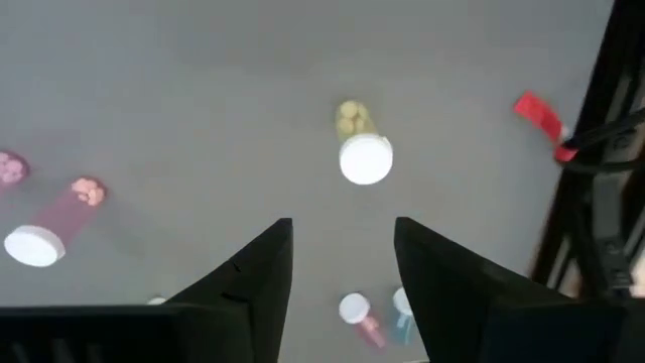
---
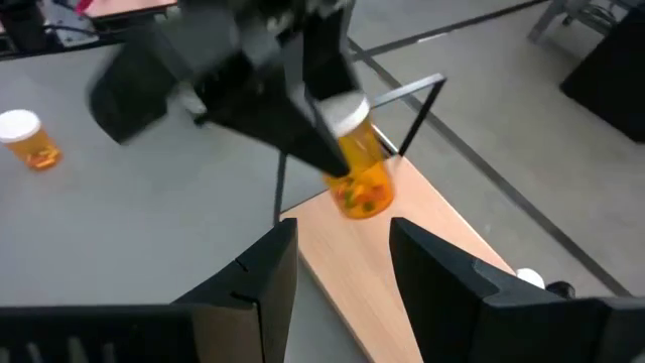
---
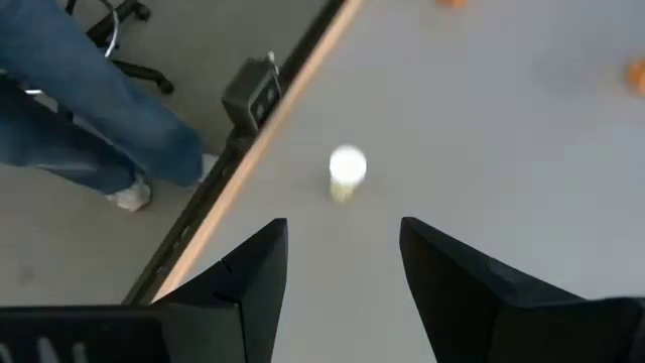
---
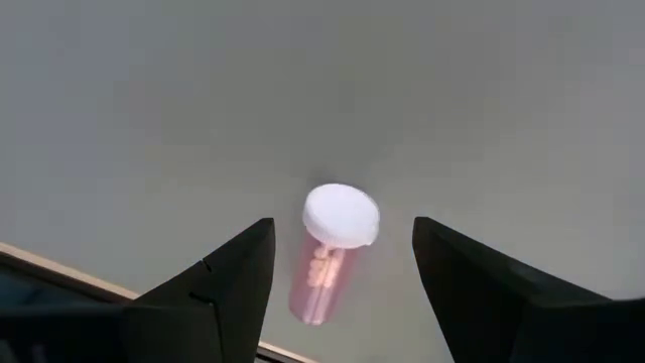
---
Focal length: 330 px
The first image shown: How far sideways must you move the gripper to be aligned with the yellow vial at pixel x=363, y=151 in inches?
Right: 0.4 inches
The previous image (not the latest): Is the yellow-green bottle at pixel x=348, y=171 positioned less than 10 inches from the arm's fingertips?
Yes
